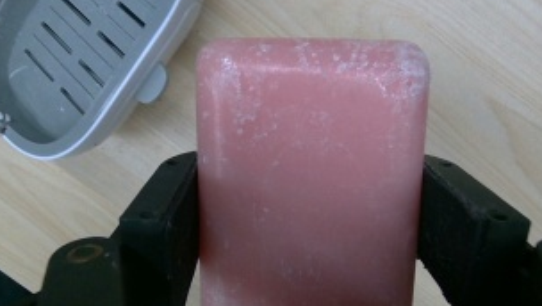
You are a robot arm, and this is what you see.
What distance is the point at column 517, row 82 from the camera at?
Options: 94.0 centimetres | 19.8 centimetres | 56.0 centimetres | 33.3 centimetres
19.8 centimetres
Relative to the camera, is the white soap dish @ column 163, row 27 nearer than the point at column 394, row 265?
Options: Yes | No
No
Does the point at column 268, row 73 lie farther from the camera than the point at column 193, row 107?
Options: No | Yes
No
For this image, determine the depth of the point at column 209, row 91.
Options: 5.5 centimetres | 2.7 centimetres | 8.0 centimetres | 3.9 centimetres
8.0 centimetres
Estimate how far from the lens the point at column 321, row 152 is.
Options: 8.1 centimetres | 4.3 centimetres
8.1 centimetres
